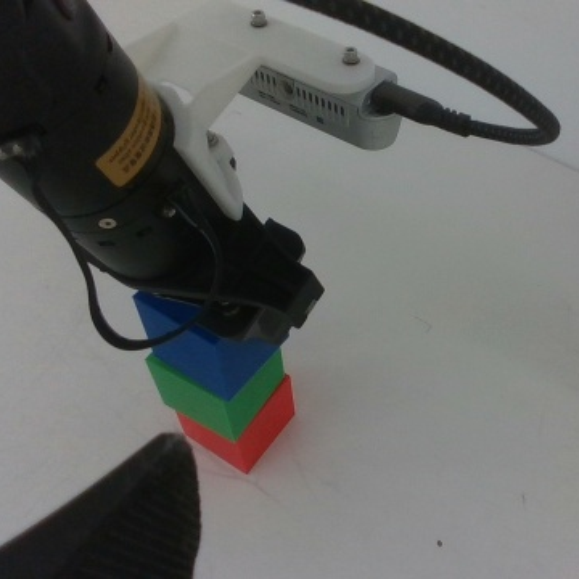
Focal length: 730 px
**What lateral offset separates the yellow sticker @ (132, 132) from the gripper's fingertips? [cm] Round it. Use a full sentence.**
Lining my fingers up with the yellow sticker @ (132, 132) takes a sideways move of 8 centimeters left.

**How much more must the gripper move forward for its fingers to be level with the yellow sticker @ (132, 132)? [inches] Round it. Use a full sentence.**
The gripper's remaining advance to be level with the yellow sticker @ (132, 132) is 4 inches.

